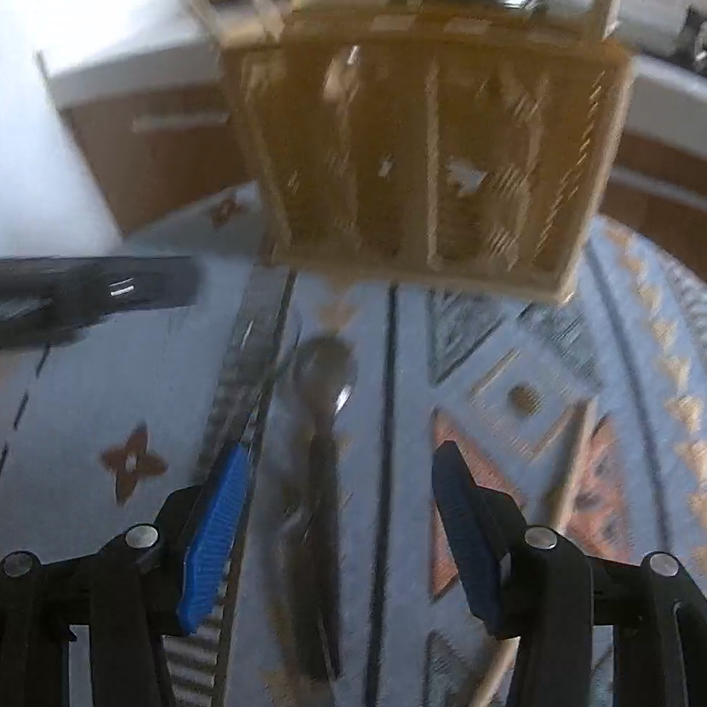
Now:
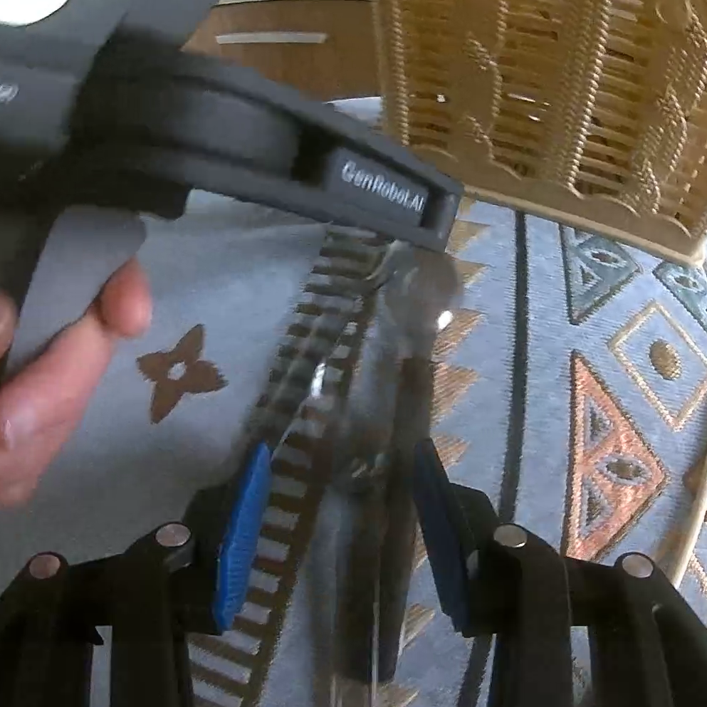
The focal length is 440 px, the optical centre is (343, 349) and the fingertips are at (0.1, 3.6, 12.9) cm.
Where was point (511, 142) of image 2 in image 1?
[376, 227]
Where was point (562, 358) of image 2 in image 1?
[426, 414]
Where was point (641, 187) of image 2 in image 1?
[496, 246]
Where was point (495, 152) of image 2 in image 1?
[363, 239]
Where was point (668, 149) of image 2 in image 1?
[516, 211]
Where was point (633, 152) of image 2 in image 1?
[485, 218]
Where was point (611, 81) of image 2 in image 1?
[457, 161]
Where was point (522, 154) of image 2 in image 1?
[387, 236]
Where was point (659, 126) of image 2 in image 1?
[505, 193]
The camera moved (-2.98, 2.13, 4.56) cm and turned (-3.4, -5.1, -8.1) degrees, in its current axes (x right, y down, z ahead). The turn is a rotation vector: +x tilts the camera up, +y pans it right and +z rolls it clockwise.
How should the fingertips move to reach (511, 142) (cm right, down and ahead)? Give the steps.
Match in image 1: (376, 227)
Lens distortion: too large to triangulate
Depth by eye ≈ 15.4 cm
Right of the camera ≈ 6.8 cm
Down from the camera ≈ -8.3 cm
Offset = (right, down, depth) - fingertips = (6.8, -8.3, 15.4) - (0.1, 3.6, 12.9) = (6.7, -11.9, 2.5) cm
Between the fingers? no
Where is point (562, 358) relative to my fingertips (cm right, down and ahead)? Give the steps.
Match in image 1: (426, 414)
Lens distortion: too large to triangulate
Depth by eye ≈ 14.8 cm
Right of the camera ≈ 8.1 cm
Down from the camera ≈ 0.3 cm
Offset = (right, down, depth) - fingertips = (8.1, 0.3, 14.8) - (0.1, 3.6, 12.9) = (8.0, -3.3, 1.9) cm
Between the fingers? no
